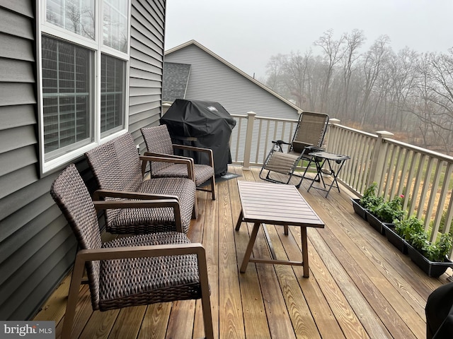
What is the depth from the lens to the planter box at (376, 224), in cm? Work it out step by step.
Edges: (366, 215), (384, 231)
Real span across the view ≈ 25.2 cm
Apparent span = sqrt((384 - 366)^2 + (231 - 215)^2) = 24 px
Focal length ≈ 350 px
Distance from the camera = focal length * real span / apparent span = 350 * 25.2 / 24 = 367.5 cm
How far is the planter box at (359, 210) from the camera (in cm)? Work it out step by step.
Edges: (352, 198), (365, 220)
Real span across the view ≈ 30.7 cm
Apparent span = sqrt((365 - 352)^2 + (220 - 198)^2) = 26 px
Distance from the camera = focal length * real span / apparent span = 350 * 30.7 / 26 = 413.3 cm
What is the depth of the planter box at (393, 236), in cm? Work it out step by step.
Edges: (384, 223), (405, 254)
Real span across the view ≈ 36.7 cm
Apparent span = sqrt((405 - 384)^2 + (254 - 223)^2) = 37 px
Distance from the camera = focal length * real span / apparent span = 350 * 36.7 / 37 = 347.2 cm
